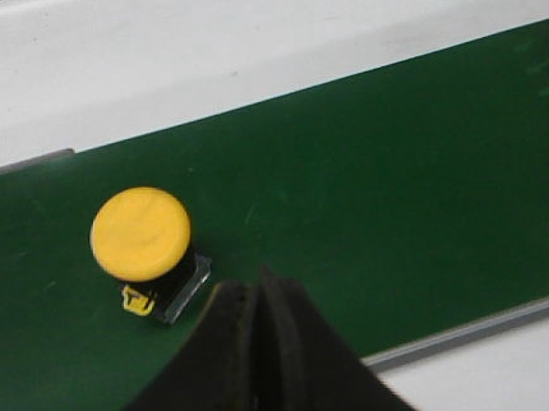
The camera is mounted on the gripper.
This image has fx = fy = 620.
For the yellow button, the width is 4.1 cm.
